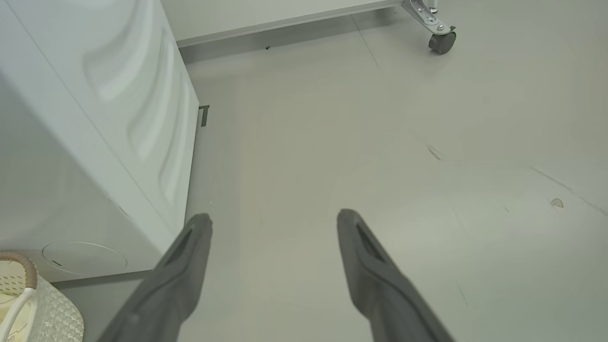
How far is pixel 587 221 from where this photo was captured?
0.493 metres

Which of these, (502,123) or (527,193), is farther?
(502,123)

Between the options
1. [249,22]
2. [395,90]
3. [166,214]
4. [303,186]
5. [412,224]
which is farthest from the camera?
[249,22]

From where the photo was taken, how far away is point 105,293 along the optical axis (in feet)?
1.542

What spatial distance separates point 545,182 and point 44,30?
68.9 cm

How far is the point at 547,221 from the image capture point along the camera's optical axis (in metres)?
0.500

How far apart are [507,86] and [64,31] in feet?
2.576

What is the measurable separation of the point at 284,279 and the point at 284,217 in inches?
4.27

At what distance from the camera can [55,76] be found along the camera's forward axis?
262mm

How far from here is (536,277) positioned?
446mm

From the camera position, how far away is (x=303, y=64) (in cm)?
85.3

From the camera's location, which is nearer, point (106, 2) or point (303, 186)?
point (106, 2)

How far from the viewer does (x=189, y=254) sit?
89 mm

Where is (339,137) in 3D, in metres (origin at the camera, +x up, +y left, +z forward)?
(0.067, -0.070, 0.660)

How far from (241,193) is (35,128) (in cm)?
36.2

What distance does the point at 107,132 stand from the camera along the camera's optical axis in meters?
0.330

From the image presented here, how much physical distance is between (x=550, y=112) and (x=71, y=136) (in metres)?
0.785

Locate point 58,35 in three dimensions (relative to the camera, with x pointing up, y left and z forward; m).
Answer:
(0.123, 0.221, 0.271)

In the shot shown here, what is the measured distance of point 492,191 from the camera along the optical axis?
544mm

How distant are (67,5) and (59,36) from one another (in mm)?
40

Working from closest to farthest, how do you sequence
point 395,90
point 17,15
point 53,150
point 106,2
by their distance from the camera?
point 17,15, point 53,150, point 106,2, point 395,90

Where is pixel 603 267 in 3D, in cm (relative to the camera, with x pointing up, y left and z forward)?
(-12.9, -40.1, 44.6)

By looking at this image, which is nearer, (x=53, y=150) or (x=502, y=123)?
(x=53, y=150)
